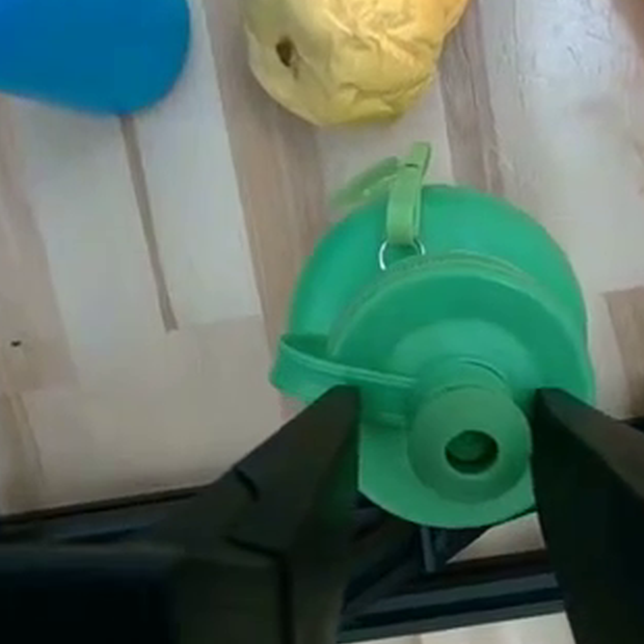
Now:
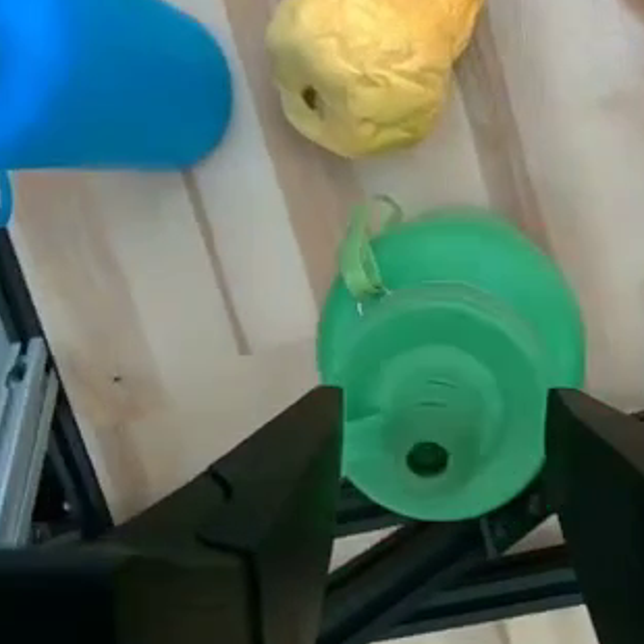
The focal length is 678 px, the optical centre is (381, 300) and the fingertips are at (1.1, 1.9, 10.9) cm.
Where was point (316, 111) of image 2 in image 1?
[290, 68]
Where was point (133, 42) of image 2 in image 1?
out of view
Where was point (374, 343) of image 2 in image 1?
[399, 307]
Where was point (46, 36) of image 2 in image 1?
out of view
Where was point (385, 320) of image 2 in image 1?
[416, 282]
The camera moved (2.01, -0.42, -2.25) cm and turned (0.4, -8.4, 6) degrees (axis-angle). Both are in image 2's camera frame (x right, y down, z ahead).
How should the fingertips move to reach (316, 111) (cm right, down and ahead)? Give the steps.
In image 1: (290, 68)
Lens distortion: small
Without the rotation = (290, 68) rotated by (-0.4, 8.4, -6) degrees = (367, 81)
Disparity in x = 367 − 316 = 51 px
Pixels from centre = 367 − 381 = -14 px
Depth = (focal length × move right − pixels from centre × move ahead) ÷ disparity = (678 × 2.01 − (-14) × (-2.25)) ÷ 51 = (1362.78 − 31.5) ÷ 51 = 1331.28 ÷ 51 = 26.1 cm
Right of the camera = (x − centre x) × depth ÷ focal length = (316 − 381) × 26.1 ÷ 678 = -2.5 cm
Down from the camera = (y − centre y) × depth ÷ focal length = (111 − 300) × 26.1 ÷ 678 = -7.3 cm
From the fingertips = (right, down, depth) − fingertips = (-2.5, -7.3, 26.1) − (1.1, 1.9, 10.9) = (-3.6, -9.2, 15.2) cm
Between the fingers? no
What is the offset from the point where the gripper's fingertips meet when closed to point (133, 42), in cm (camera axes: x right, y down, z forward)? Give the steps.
In image 1: out of view, so can't triangulate
Estimated depth ≈ 21.7 cm
Right of the camera = (x − centre x) × depth ÷ focal length = (133 − 381) × 21.7 ÷ 678 = -7.9 cm
Down from the camera = (y − centre y) × depth ÷ focal length = (42 − 300) × 21.7 ÷ 678 = -8.3 cm
From the fingertips = (right, down, depth) − fingertips = (-7.9, -8.3, 21.7) − (1.1, 1.9, 10.9) = (-9.0, -10.2, 10.8) cm
Between the fingers? no
